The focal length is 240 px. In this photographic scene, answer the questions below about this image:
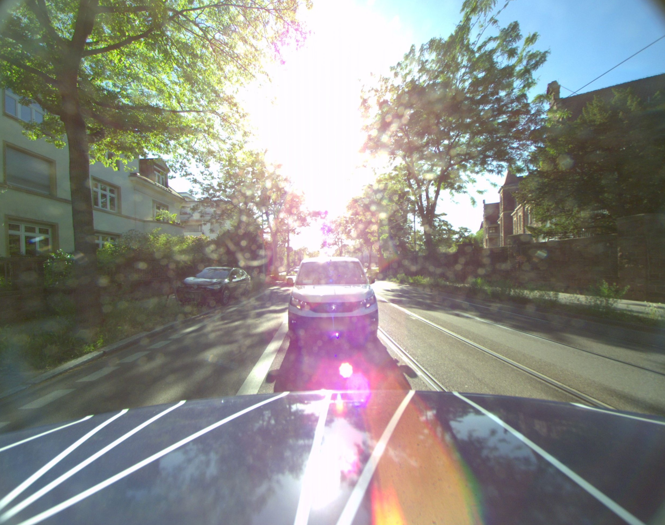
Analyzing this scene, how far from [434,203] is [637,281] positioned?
27.7 feet

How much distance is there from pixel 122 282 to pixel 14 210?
602cm

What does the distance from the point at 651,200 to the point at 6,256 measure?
28698 mm

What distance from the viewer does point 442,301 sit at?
36.0ft

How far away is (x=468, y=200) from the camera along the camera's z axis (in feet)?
58.1

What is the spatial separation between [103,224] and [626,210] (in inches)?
1151

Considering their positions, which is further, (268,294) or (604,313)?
(268,294)

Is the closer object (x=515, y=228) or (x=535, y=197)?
(x=535, y=197)

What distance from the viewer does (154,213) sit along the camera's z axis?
20.0 meters

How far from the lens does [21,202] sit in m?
10.9

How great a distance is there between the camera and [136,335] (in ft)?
18.8

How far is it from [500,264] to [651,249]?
6339 mm

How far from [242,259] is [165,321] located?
816 inches

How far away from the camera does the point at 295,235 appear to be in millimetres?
42387

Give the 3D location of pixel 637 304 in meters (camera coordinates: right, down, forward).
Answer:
(9.82, 1.37, 7.95)

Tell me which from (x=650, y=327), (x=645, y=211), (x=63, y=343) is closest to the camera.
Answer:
(x=63, y=343)

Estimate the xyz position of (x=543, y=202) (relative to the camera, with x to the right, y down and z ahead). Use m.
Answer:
(12.41, -3.54, 14.65)

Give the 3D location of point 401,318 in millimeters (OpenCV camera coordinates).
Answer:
(2105, 1739, 7494)

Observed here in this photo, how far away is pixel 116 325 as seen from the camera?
567cm

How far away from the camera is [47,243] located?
1223cm

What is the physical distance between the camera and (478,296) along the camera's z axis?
1067 centimetres

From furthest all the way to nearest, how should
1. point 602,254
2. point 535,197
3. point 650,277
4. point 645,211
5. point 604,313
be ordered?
1. point 535,197
2. point 645,211
3. point 602,254
4. point 650,277
5. point 604,313

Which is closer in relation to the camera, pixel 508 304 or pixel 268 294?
pixel 508 304
